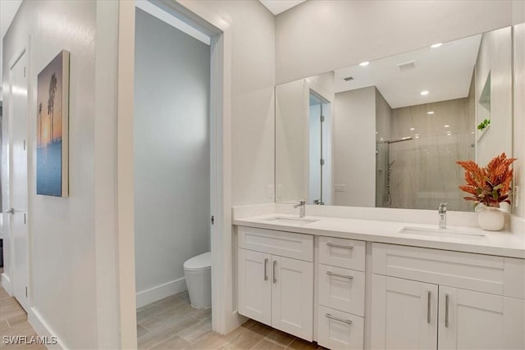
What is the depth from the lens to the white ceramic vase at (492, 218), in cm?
146.9
